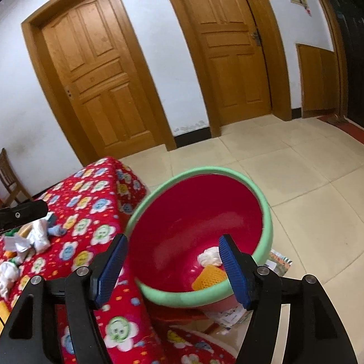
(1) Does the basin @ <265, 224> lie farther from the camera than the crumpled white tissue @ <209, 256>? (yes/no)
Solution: No
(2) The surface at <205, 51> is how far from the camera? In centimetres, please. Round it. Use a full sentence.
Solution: The estimated depth of the surface at <205, 51> from the camera is 130 cm.
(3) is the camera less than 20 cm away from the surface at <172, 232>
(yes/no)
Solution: No
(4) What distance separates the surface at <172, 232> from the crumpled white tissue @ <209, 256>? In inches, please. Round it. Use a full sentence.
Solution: The straight-line distance between the surface at <172, 232> and the crumpled white tissue @ <209, 256> is 5 in.
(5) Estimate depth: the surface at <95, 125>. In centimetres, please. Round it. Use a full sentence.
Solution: The surface at <95, 125> appears at a camera distance of 157 cm.
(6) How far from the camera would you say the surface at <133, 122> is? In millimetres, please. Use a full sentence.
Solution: Seen from the camera, the surface at <133, 122> lies at a depth of 1627 mm.
